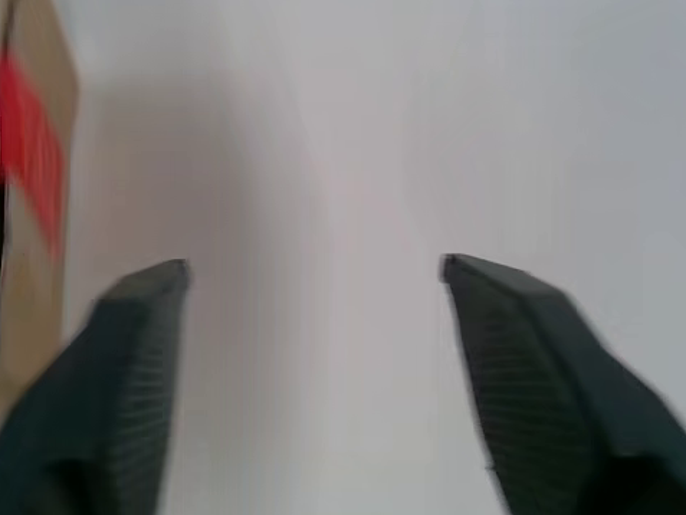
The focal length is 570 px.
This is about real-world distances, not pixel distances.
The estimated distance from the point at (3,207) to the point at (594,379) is fifteen centimetres.
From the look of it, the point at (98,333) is seven centimetres from the camera.
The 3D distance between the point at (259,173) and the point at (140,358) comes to fifteen centimetres.
